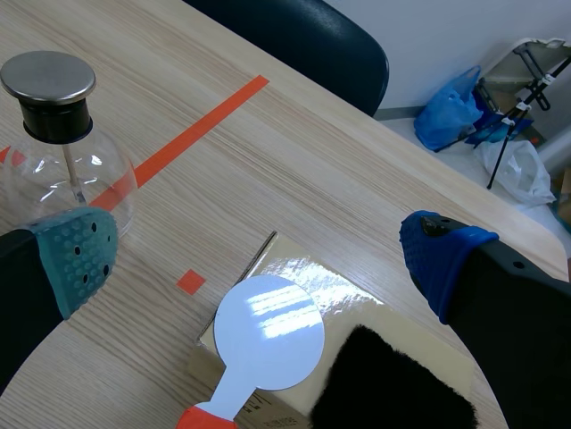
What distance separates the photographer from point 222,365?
199 millimetres

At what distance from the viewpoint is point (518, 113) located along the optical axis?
161.2cm

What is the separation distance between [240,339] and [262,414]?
73mm

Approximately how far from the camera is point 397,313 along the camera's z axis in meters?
0.248

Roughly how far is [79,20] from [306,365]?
1.793ft

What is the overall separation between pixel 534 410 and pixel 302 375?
0.154m

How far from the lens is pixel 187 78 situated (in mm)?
480

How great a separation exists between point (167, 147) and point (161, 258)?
0.140 metres

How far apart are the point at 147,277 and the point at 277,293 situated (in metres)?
0.147

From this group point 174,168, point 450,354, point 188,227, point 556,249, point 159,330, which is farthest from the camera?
point 556,249

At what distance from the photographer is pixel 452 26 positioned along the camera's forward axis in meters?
1.480

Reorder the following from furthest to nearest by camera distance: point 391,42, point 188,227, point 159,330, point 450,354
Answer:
point 391,42 > point 188,227 > point 159,330 > point 450,354

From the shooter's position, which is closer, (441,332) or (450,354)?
(450,354)

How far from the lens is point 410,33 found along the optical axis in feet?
4.690

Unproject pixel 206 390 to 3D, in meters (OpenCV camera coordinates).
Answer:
(-0.068, 0.142, 0.277)

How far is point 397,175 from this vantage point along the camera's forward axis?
49.8 centimetres

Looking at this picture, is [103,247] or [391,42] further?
[391,42]

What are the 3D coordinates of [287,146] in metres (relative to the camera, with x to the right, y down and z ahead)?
(-0.004, -0.087, 0.462)

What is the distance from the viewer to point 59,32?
1.493 ft

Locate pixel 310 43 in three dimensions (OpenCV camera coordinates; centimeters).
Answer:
(3.2, -28.3, 58.1)

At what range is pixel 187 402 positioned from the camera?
0.269 m

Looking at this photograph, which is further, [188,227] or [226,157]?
[226,157]

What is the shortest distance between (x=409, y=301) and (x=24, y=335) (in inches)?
14.47
